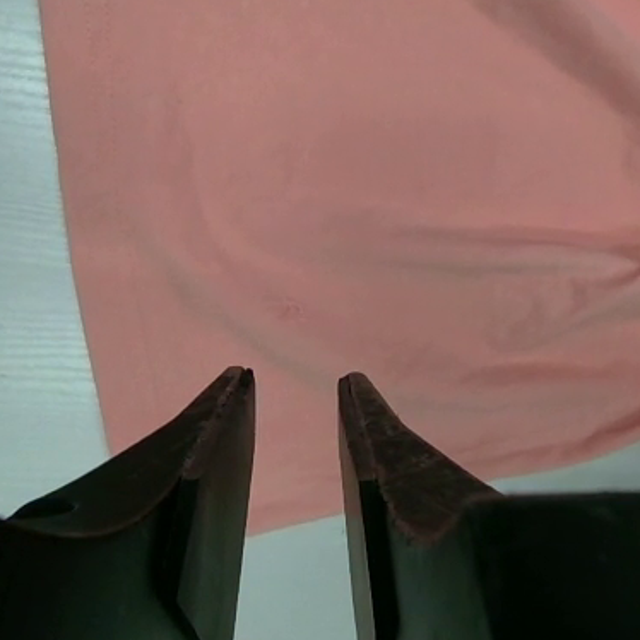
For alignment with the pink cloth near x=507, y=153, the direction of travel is right.
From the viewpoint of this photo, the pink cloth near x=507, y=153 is 25.7 centimetres away.
